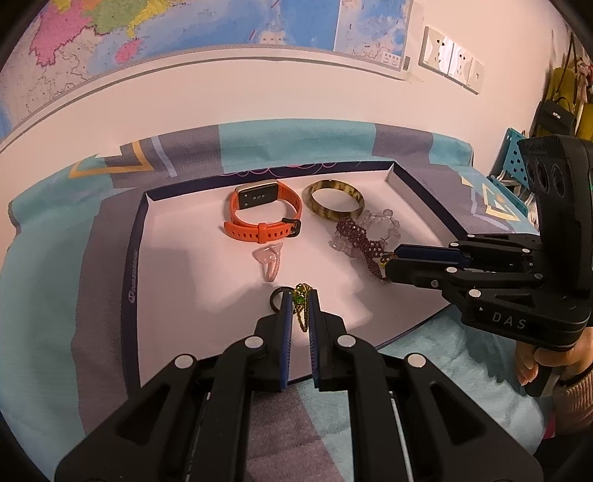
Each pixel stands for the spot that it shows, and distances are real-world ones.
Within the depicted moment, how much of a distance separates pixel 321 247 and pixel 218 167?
196 mm

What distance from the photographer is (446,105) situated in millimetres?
360

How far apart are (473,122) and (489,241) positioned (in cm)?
53.3

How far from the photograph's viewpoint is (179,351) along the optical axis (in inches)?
4.71

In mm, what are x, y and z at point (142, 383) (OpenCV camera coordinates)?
(-88, 81, 86)

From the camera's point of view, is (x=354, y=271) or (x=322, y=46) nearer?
(x=354, y=271)

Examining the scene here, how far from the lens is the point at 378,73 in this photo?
0.925ft

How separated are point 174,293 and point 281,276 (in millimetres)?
83

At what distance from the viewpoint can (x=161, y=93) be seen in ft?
0.676

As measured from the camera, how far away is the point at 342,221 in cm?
20.0

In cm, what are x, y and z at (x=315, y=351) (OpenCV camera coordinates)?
(0.7, 4.1, 7.7)

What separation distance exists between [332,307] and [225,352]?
0.326ft

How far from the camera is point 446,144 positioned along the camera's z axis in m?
0.419

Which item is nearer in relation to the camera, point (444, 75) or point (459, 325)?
point (459, 325)

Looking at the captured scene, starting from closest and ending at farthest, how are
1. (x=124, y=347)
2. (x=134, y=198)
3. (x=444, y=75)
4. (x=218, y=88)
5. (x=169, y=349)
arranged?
(x=124, y=347)
(x=169, y=349)
(x=134, y=198)
(x=218, y=88)
(x=444, y=75)

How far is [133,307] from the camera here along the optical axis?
0.375 feet

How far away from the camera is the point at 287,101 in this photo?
28.2 centimetres

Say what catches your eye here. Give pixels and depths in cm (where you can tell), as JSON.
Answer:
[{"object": "wall map", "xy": [111, 29]}, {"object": "gold chain", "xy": [301, 307]}, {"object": "teal cloth", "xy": [44, 281]}, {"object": "tray", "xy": [136, 237], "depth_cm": 14.9}]
